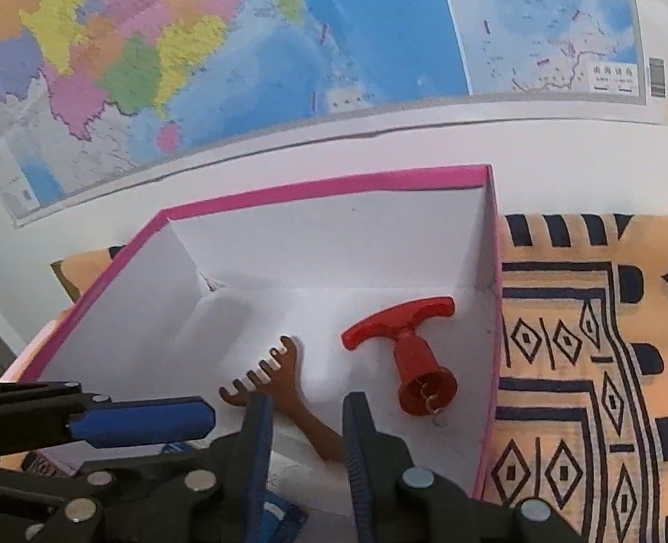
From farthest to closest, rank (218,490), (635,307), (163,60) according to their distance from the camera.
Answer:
1. (163,60)
2. (635,307)
3. (218,490)

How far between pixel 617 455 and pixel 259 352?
27.3 cm

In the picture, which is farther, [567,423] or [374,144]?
[374,144]

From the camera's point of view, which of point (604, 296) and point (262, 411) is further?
point (604, 296)

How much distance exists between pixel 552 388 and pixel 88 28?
1.667 ft

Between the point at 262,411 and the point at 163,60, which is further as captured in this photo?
the point at 163,60

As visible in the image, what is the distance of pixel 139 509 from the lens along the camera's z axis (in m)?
0.063

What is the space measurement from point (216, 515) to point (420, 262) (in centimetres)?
25.3

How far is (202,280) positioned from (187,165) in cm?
11.9

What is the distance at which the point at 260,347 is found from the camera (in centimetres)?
31.7

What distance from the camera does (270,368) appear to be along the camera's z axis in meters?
0.280

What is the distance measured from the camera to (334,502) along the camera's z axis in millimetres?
197

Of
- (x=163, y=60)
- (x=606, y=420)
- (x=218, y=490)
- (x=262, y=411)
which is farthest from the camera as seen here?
(x=163, y=60)

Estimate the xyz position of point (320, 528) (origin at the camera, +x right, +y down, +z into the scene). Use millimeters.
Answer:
(-5, 142, 186)

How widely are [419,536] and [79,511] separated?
0.225ft

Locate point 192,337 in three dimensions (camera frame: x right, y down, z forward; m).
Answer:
(-0.133, 0.062, 0.353)

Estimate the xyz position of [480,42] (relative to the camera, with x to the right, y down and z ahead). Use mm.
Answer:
(98, -152, 216)

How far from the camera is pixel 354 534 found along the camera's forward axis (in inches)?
7.03

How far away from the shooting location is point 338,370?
27.6cm

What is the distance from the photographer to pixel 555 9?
0.181 meters

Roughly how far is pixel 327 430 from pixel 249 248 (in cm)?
18.1

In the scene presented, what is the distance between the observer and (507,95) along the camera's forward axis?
0.761 ft

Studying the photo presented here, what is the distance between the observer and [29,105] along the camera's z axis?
0.378m
